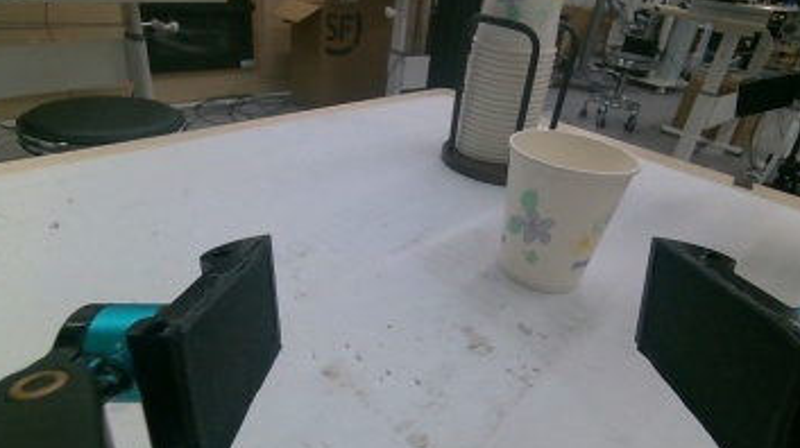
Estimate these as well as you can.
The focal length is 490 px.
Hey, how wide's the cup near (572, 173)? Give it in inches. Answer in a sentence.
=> The real-world width of the cup near (572, 173) is close to 2.2 in.
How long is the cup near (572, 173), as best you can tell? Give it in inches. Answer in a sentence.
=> The maximum extent of the cup near (572, 173) is roughly 3.8 in.
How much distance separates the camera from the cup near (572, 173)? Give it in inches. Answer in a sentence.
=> The estimated depth of the cup near (572, 173) from the camera is 9.9 in.
